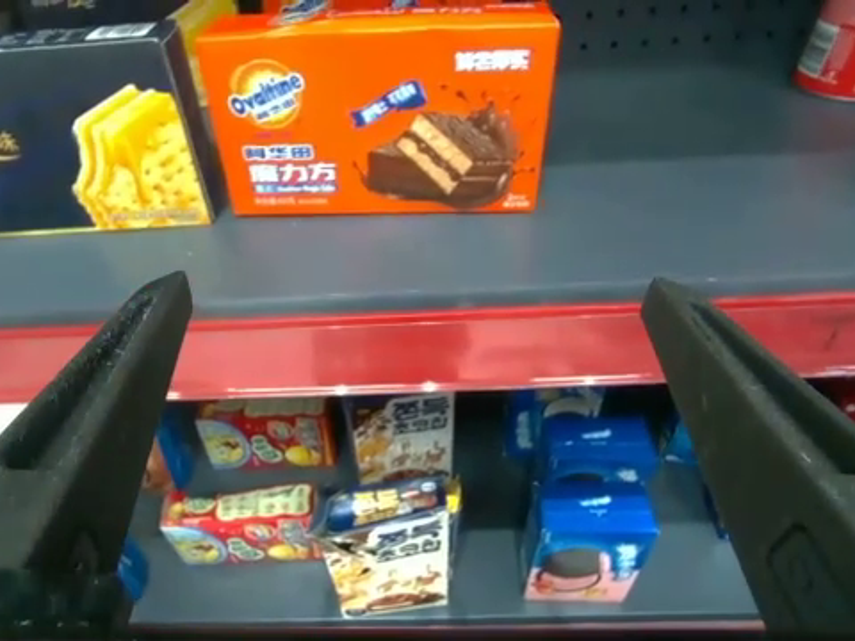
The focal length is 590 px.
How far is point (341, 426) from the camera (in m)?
0.69
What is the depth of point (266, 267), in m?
0.30
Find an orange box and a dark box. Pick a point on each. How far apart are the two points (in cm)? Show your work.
Orange box: at (380, 105), depth ≈ 28.7 cm
Dark box: at (40, 123), depth ≈ 28.8 cm
Gap in the image plane ≈ 16.9 cm
Depth gap = 28.8 − 28.7 = 0.1 cm
Distance = √(gap in the image plane² + depth gap²) = √(16.9² + 0.1²) = 16.9 cm
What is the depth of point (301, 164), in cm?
30.9
